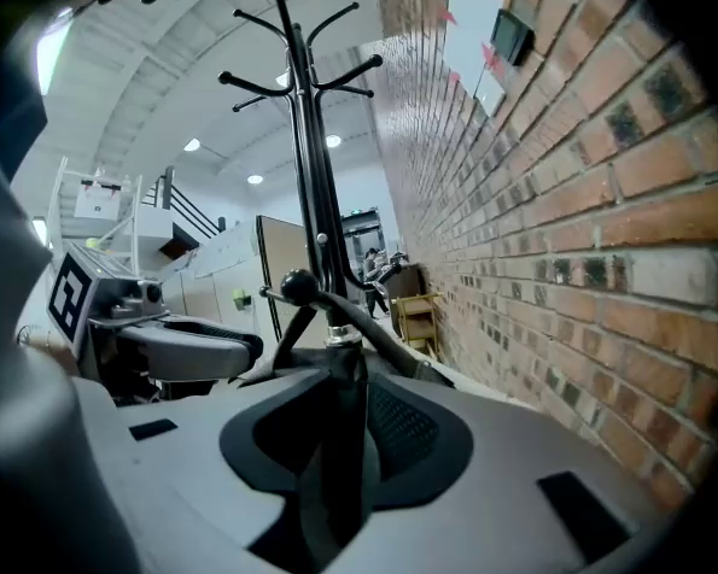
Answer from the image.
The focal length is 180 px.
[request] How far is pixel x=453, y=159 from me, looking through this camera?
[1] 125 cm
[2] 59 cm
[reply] [2] 59 cm
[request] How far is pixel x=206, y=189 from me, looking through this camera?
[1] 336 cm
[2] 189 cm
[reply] [1] 336 cm
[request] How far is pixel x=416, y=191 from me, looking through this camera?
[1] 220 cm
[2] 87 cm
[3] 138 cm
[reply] [3] 138 cm
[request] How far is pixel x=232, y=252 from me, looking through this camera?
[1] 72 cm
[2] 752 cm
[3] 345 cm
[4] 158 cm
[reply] [4] 158 cm
